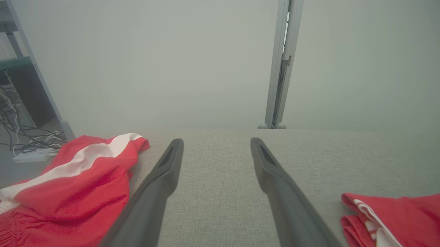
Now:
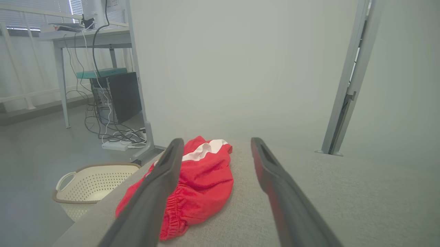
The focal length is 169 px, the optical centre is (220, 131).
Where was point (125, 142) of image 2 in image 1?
[44, 150]
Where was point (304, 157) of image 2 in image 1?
[238, 138]
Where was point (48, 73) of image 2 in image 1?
out of view
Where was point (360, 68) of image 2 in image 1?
[293, 28]
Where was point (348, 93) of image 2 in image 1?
[283, 58]
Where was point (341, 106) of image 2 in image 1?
[278, 74]
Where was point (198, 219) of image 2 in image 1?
out of view
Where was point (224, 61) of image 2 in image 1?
[139, 30]
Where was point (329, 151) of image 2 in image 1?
[273, 123]
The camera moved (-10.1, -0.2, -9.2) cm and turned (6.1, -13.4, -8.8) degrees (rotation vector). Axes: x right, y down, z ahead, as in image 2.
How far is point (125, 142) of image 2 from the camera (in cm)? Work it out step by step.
In image 1: (44, 150)
Lens distortion: too large to triangulate
Estimated depth ≈ 128.7 cm
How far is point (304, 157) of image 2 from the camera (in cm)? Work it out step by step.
In image 1: (238, 138)
Lens distortion: small
Without the rotation = (238, 138) rotated by (-6.1, 13.4, 8.8) degrees = (277, 163)
Disparity in x = 277 - 304 = -27 px
Pixels from centre = 277 - 220 = 57 px
Depth = (focal length × move right - pixels from centre × move ahead) / disparity = (169 × (-10.1) - 57 × (-9.2)) / (-27) = (-1706.9 - (-524.4)) / (-27) = -1182.5 / (-27) = 43.8 cm
